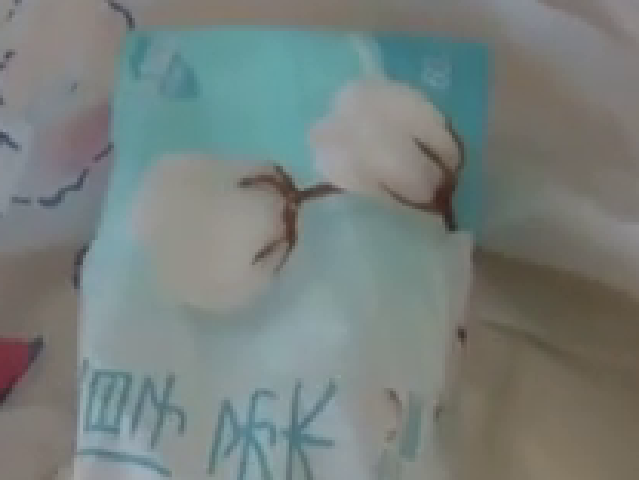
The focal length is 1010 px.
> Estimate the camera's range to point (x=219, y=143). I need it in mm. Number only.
237
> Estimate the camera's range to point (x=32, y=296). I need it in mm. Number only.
240
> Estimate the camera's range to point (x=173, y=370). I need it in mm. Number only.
191
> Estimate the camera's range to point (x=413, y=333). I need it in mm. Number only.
204
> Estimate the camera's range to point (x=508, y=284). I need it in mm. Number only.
271
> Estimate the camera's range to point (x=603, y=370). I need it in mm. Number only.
246
